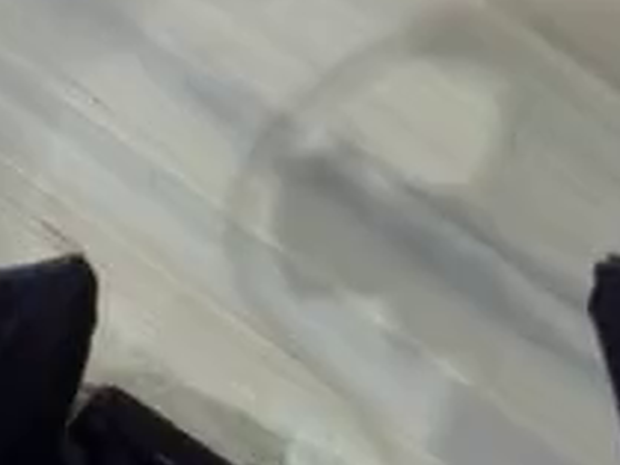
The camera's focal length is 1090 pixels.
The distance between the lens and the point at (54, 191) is 20 inches.
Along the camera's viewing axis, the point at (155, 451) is 20 inches out.
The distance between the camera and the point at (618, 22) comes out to 18 inches.
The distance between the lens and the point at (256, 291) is 20 inches.
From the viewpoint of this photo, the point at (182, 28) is 19 inches away.
